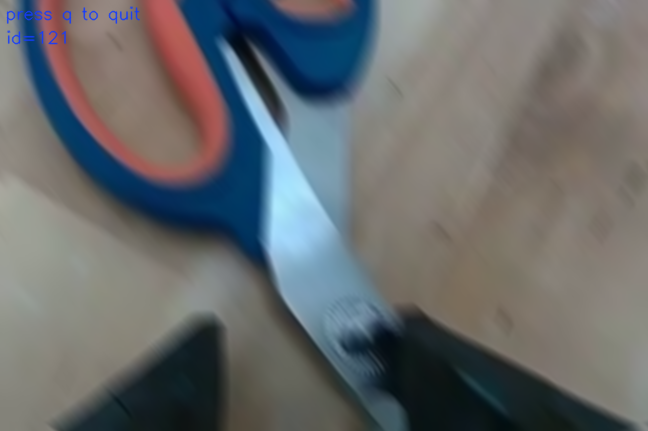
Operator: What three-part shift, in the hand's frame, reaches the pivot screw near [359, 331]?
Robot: right: 1 centimeter / up: 1 centimeter / back: 2 centimeters
